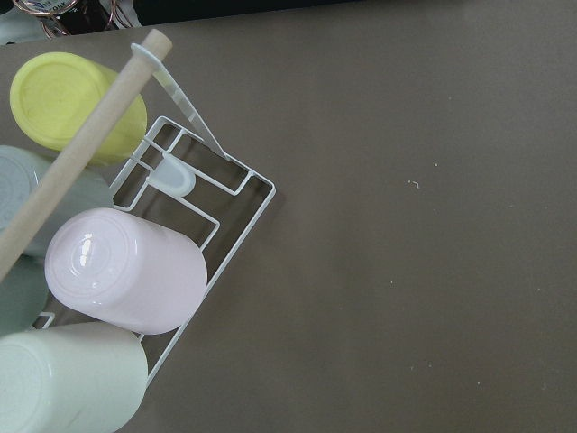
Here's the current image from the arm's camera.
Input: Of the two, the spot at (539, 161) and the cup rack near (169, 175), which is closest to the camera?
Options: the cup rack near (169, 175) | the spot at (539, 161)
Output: the cup rack near (169, 175)
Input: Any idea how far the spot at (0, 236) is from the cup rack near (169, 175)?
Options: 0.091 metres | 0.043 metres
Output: 0.091 metres
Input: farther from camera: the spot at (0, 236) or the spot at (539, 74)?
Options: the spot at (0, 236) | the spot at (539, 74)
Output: the spot at (539, 74)
